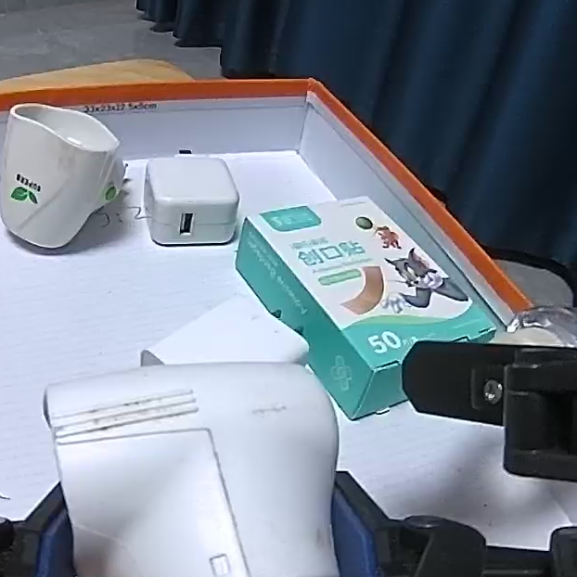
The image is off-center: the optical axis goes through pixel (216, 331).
Compute the position of the white cup-shaped plug-in relative to the camera in inches. Axis convention: x right, y down, z forward.
=> (-2.6, -2.4, 11.4)
Locate the white USB charger in 3D relative to the camera. Output x, y, z in inches, where the axes are x right, y down, z forward.
=> (-0.4, -2.4, 12.4)
